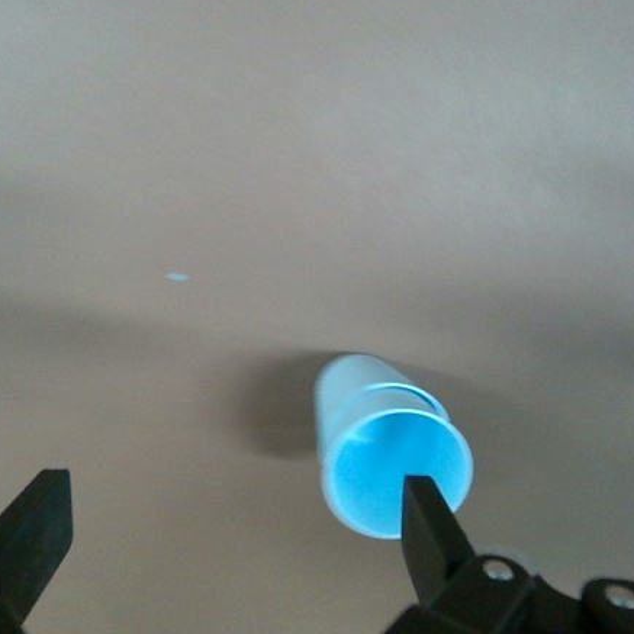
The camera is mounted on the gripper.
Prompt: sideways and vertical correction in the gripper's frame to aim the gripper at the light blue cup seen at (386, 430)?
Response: 8.7 centimetres right / 5.0 centimetres down

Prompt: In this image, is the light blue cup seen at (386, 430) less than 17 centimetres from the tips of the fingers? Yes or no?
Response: no

